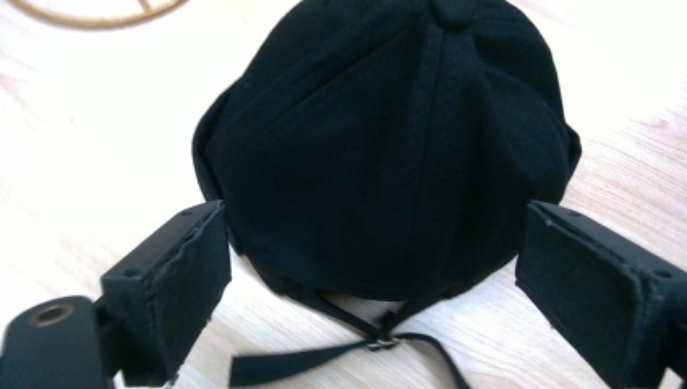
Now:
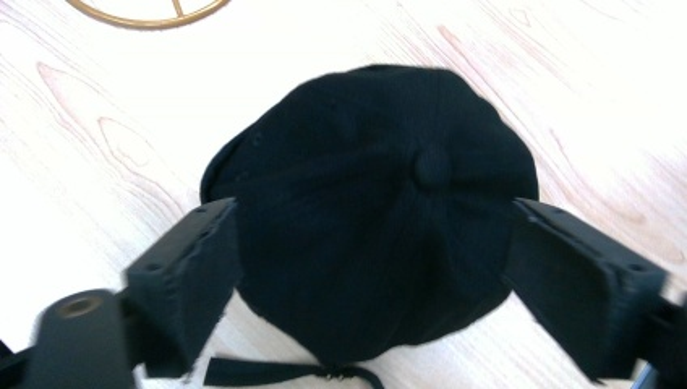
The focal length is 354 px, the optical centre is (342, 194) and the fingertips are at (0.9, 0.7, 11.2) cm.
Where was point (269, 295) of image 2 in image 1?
[293, 254]
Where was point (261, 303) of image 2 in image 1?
[285, 270]
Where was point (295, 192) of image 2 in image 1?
[301, 88]
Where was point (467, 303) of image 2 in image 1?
[527, 185]
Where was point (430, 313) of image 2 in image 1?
[486, 210]
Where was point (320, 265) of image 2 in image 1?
[346, 181]
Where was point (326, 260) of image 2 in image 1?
[353, 173]
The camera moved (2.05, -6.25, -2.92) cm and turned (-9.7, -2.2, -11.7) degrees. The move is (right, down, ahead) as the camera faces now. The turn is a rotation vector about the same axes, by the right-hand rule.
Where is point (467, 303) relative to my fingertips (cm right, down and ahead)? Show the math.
Match in image 1: (527, 185)
Lens distortion: small
Without the rotation = (527, 185) rotated by (9.7, 2.2, 11.7) degrees = (551, 165)
Parallax in y = 165 - 303 = -138 px
Pixels from centre = 165 - 194 = -29 px
Depth = (focal length × move down - pixels from centre × move ahead) / parallax = (354 × (-6.25) - (-29) × (-2.92)) / (-138) = (-2212.5 - 84.68) / (-138) = -2297.18 / (-138) = 16.6 cm
Right of the camera = (x - centre x) × depth / focal length = (467 - 342) × 16.6 / 354 = 5.9 cm
Down from the camera = (y - centre y) × depth / focal length = (303 - 194) × 16.6 / 354 = 5.1 cm
Offset = (right, down, depth) - fingertips = (5.9, 5.1, 16.6) - (0.9, 0.7, 11.2) = (5.0, 4.4, 5.4) cm
Would the fingertips close on that exact spot? no
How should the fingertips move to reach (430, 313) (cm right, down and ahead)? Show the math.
Match in image 1: (486, 210)
Lens distortion: small
Without the rotation = (486, 210) rotated by (9.7, 2.2, 11.7) degrees = (502, 181)
Parallax in y = 181 - 313 = -132 px
Pixels from centre = 181 - 194 = -13 px
Depth = (focal length × move down - pixels from centre × move ahead) / parallax = (354 × (-6.25) - (-13) × (-2.92)) / (-132) = (-2212.5 - 37.96) / (-132) = -2250.46 / (-132) = 17.0 cm
Right of the camera = (x - centre x) × depth / focal length = (430 - 342) × 17.0 / 354 = 4.2 cm
Down from the camera = (y - centre y) × depth / focal length = (313 - 194) × 17.0 / 354 = 5.7 cm
Offset = (right, down, depth) - fingertips = (4.2, 5.7, 17.0) - (0.9, 0.7, 11.2) = (3.3, 5.0, 5.8) cm
Would the fingertips close on that exact spot? no
